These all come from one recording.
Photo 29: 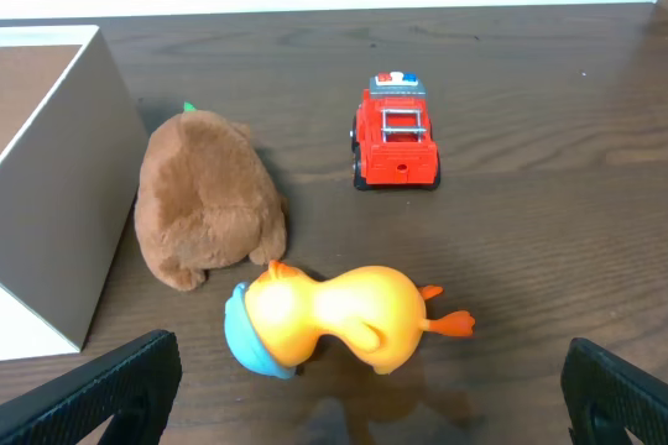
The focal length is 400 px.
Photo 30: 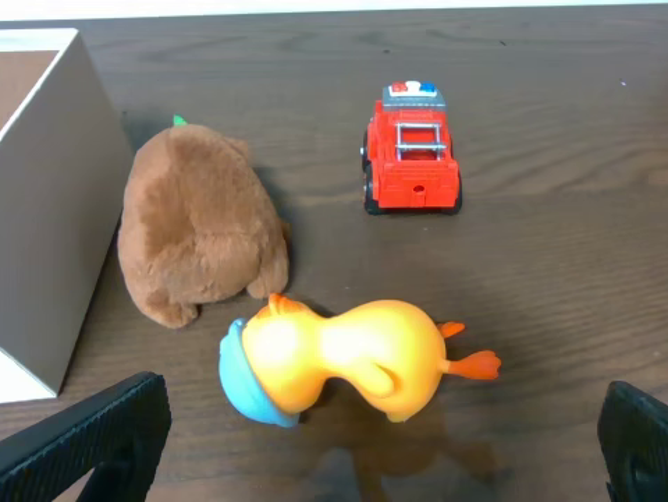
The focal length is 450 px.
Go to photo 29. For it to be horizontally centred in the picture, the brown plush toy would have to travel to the right.
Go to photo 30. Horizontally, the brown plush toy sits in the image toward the left.
